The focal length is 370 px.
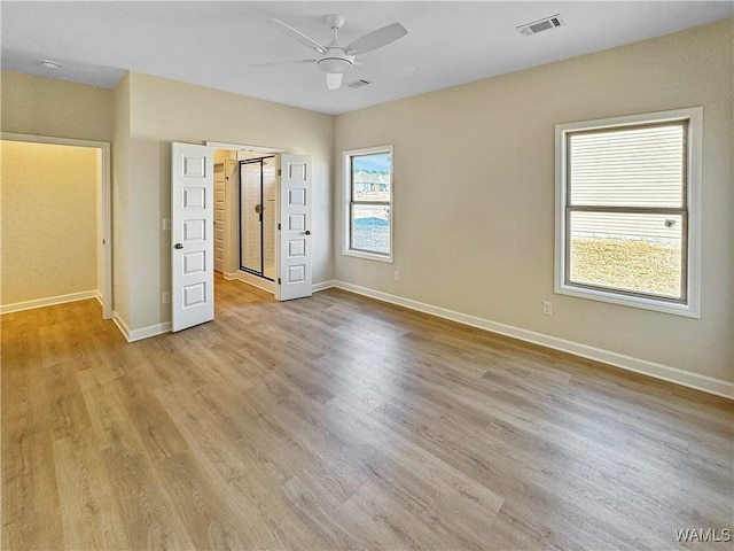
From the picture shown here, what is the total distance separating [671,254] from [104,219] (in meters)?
5.96

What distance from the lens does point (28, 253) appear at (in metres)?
5.02

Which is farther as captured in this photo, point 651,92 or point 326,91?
point 326,91

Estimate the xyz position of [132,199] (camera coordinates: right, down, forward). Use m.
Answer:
(-2.52, -0.82, 3.95)

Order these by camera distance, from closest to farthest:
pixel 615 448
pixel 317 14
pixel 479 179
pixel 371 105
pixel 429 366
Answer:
pixel 615 448, pixel 317 14, pixel 429 366, pixel 479 179, pixel 371 105

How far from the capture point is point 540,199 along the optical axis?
376 centimetres

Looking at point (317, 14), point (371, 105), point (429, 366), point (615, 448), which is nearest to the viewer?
point (615, 448)

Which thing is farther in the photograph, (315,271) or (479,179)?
(315,271)

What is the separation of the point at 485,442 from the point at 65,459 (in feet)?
8.14

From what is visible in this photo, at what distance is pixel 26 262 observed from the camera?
16.5 ft

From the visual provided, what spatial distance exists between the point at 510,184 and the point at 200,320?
3.95 meters

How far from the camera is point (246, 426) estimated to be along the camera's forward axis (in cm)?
245

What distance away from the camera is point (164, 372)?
3244mm

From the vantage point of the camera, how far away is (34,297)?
5133 millimetres

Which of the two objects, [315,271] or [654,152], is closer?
[654,152]

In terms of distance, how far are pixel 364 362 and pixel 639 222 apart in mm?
2754

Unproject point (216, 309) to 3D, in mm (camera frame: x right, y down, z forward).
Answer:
(-2111, 474, 5145)

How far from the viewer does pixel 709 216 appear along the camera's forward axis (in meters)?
2.84

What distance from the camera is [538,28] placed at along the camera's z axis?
288 cm

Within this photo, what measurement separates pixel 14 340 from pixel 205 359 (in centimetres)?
229

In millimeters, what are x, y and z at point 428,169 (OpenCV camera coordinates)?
(792, -1370, 4746)

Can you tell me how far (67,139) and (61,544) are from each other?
423cm

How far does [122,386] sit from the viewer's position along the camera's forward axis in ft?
9.83
